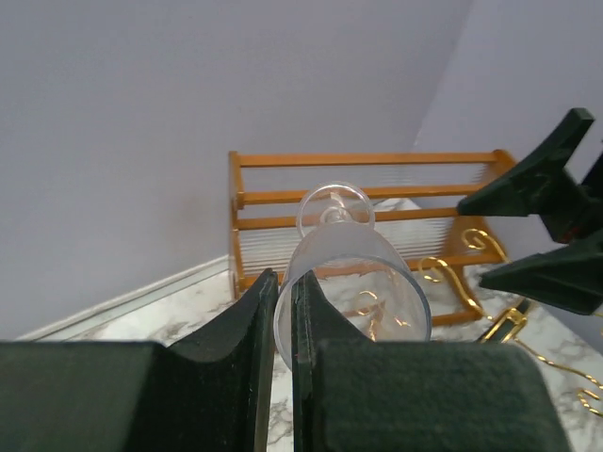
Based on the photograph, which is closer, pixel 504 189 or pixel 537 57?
pixel 504 189

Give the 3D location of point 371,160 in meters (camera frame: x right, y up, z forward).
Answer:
(0.109, 0.115, 0.603)

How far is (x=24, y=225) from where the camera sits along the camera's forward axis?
49.9cm

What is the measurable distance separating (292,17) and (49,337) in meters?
0.653

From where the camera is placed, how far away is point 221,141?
1.996ft

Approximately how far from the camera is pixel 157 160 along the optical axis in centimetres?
55.9

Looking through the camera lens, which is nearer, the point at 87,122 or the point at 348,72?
the point at 87,122

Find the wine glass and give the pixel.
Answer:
(350, 283)

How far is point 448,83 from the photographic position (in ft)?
2.834

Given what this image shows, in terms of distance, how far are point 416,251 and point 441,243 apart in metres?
0.061

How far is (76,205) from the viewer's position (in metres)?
0.527

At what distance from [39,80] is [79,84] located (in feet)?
0.129

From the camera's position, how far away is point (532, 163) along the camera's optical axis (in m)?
0.312

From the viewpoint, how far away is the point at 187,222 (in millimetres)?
676

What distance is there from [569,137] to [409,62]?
545mm

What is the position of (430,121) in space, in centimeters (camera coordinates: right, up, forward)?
(32.0, 28.1, 94.0)

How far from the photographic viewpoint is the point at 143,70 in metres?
0.464

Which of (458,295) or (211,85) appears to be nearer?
(211,85)
